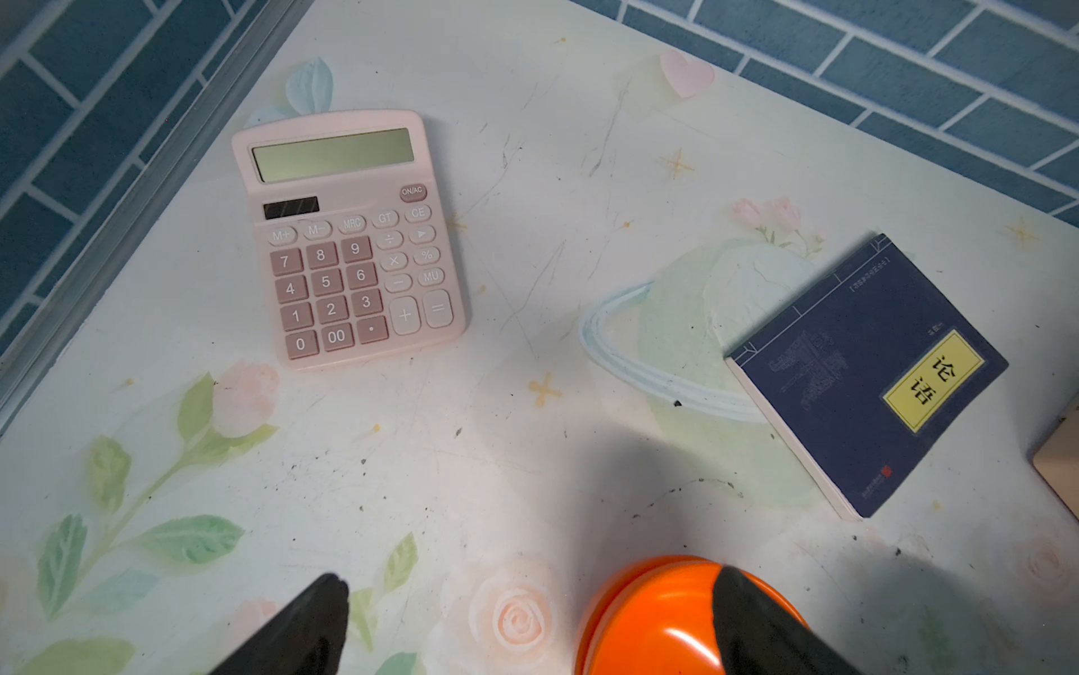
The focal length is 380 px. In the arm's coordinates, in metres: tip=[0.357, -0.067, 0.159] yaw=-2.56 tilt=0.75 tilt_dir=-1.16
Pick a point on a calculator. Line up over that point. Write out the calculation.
Calculator: pixel (350, 234)
Spot straight below the gripper: (495, 505)
Offset right in the image ≈ -0.097 m
Offset up in the image ≈ 0.158 m
Image right, in the arm's axes = (cos(yaw), sin(yaw)) = (cos(-2.56), sin(-2.56)) = (-0.836, -0.549)
Image up, in the arm's axes = (-sin(yaw), cos(yaw)) = (0.549, -0.836)
Move = offset right × image right + offset up × image up = -0.097 × (-0.836, -0.549) + 0.158 × (0.549, -0.836) = (0.168, -0.079) m
Target = tip + move = (0.357, -0.067) + (0.168, -0.079) = (0.525, -0.146) m
Length of the move = √(0.168² + (-0.079)²) = 0.186 m
Lined up already (within 0.02 m)? 0.186 ≥ 0.02, so no
